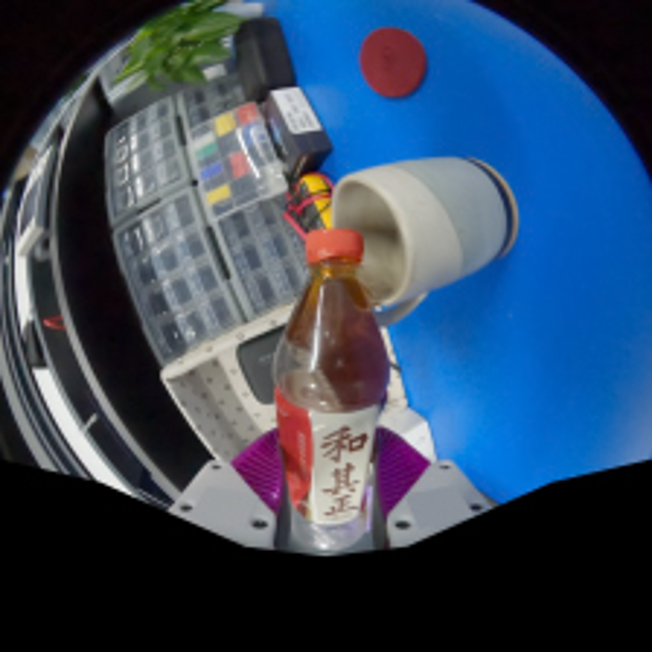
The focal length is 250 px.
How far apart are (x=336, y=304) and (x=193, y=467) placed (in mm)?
516

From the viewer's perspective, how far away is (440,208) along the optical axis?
3.96 inches

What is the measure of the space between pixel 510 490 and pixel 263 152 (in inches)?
23.89

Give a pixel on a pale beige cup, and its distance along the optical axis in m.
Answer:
(432, 228), 0.100 m

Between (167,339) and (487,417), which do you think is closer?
(487,417)

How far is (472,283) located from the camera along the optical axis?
195 millimetres

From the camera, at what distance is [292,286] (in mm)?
433

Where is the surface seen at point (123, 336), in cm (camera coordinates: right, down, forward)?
(-39.7, 2.3, 37.4)

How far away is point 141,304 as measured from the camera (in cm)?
35.4

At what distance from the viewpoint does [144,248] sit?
1.117 feet

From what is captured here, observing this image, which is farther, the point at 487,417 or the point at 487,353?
the point at 487,417

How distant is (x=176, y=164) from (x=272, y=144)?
190 mm

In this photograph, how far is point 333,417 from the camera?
0.095m

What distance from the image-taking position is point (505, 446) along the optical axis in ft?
0.697

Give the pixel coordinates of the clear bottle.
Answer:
(333, 394)

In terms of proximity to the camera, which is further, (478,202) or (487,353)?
(487,353)

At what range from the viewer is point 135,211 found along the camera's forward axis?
31.9cm

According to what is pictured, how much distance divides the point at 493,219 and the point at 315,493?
0.599 feet

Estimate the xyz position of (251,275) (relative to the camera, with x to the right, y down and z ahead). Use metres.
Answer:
(-0.127, -0.083, 0.408)
